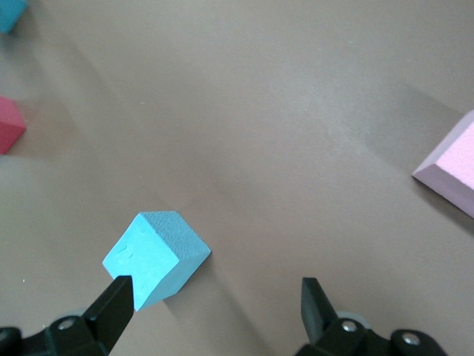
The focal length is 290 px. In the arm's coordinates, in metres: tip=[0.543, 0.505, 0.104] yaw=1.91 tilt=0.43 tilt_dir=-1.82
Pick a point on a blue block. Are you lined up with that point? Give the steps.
Blue block: pixel (158, 251)
Spot straight below the gripper: (269, 256)
Gap right in the image ~ -0.082 m
Gap up in the image ~ 0.008 m
Image right, in the arm's axes = (cos(yaw), sin(yaw)) = (cos(1.91), sin(1.91)) = (-0.333, 0.943)
Image up, in the arm's axes = (-sin(yaw), cos(yaw)) = (-0.943, -0.333)
Move = gap right * image right + gap up * image up = -0.082 * (-0.333, 0.943) + 0.008 * (-0.943, -0.333) = (0.020, -0.080) m
Goal = tip + move = (0.543, 0.505) + (0.020, -0.080) = (0.563, 0.425) m
Distance to move = sqrt(0.020**2 + (-0.080)**2) = 0.082 m
Lined up (within 0.02 m)? 0.082 >= 0.02, so no
